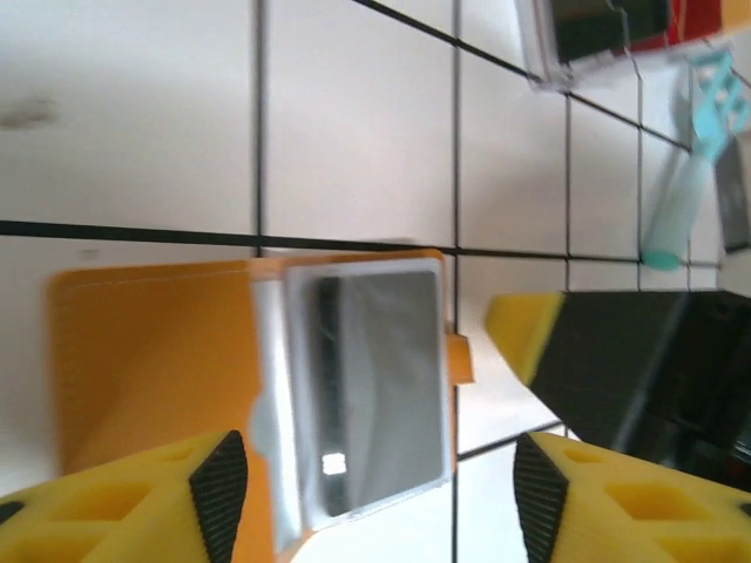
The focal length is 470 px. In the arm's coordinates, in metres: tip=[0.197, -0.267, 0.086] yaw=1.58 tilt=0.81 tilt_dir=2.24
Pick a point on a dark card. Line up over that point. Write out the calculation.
Dark card: at (381, 380)
Going straight down, the gripper lands at: (244, 393)
Gap right in the picture ≈ 0.057 m
Gap up in the picture ≈ -0.003 m
Picture right, in the arm's axes = (cos(yaw), sin(yaw)) = (cos(1.58), sin(1.58)) = (-0.009, 1.000)
Picture up, in the arm's axes = (-sin(yaw), cos(yaw)) = (-1.000, -0.009)
Move = gap right × picture right + gap up × picture up = 0.057 × (-0.009, 1.000) + (-0.003) × (-1.000, -0.009) = (0.002, 0.057) m
New position = tip + move = (0.197, -0.267) + (0.002, 0.057) = (0.199, -0.210) m
Length of the move = √(0.002² + 0.057²) = 0.057 m
Lined up before the move (within 0.02 m)? 0.057 ≥ 0.02, so no
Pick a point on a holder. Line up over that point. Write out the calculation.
Holder: at (154, 365)
Going straight down, the gripper lands at: (244, 393)
Gap right in the picture ≈ -0.026 m
Gap up in the picture ≈ 0.012 m
Picture right, in the arm's axes = (cos(yaw), sin(yaw)) = (cos(1.58), sin(1.58)) = (-0.009, 1.000)
Picture up, in the arm's axes = (-sin(yaw), cos(yaw)) = (-1.000, -0.009)
Move = gap right × picture right + gap up × picture up = -0.026 × (-0.009, 1.000) + 0.012 × (-1.000, -0.009) = (-0.012, -0.026) m
New position = tip + move = (0.197, -0.267) + (-0.012, -0.026) = (0.185, -0.293) m
Length of the move = √((-0.012)² + (-0.026)²) = 0.029 m
Lined up before the move (within 0.02 m)? 0.029 ≥ 0.02, so no
